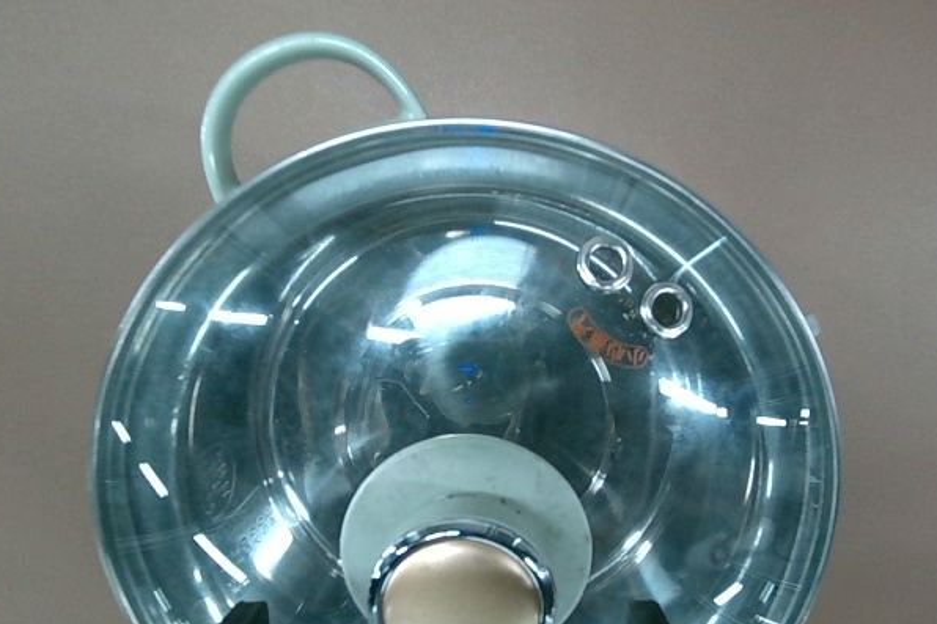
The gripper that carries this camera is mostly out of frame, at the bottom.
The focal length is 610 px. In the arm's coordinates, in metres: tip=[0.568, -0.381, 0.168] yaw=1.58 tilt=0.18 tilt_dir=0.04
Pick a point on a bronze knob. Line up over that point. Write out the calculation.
Bronze knob: at (459, 609)
Where the gripper would land: (449, 614)
Gap right in the image ~ 0.004 m
Gap up in the image ~ 0.015 m
Image right, in the arm's axes = (cos(yaw), sin(yaw)) = (cos(1.58), sin(1.58)) = (-0.009, 1.000)
Image up, in the arm's axes = (-sin(yaw), cos(yaw)) = (-1.000, -0.009)
Move = gap right * image right + gap up * image up = 0.004 * (-0.009, 1.000) + 0.015 * (-1.000, -0.009) = (-0.015, 0.004) m
New position = tip + move = (0.568, -0.381) + (-0.015, 0.004) = (0.553, -0.377) m
Length of the move = sqrt((-0.015)**2 + 0.004**2) = 0.016 m
Lined up before the move (within 0.02 m)? 0.016 < 0.02, so yes
